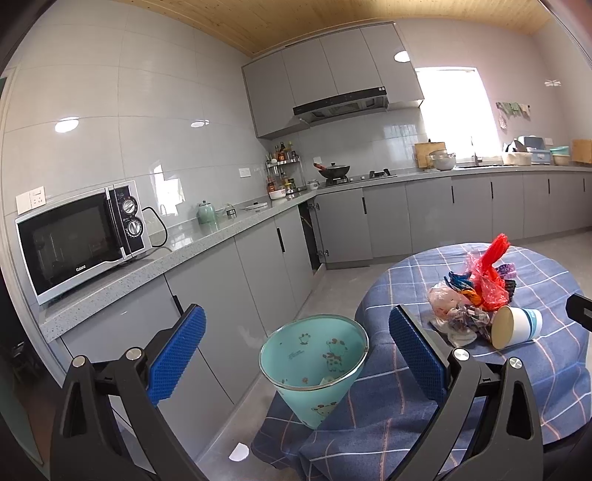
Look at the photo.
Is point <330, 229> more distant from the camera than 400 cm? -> No.
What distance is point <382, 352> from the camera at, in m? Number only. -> 0.329
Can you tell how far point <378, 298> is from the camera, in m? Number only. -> 0.491
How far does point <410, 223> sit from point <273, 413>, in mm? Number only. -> 1816
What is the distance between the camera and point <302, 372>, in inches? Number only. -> 20.5
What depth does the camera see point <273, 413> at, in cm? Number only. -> 47.5
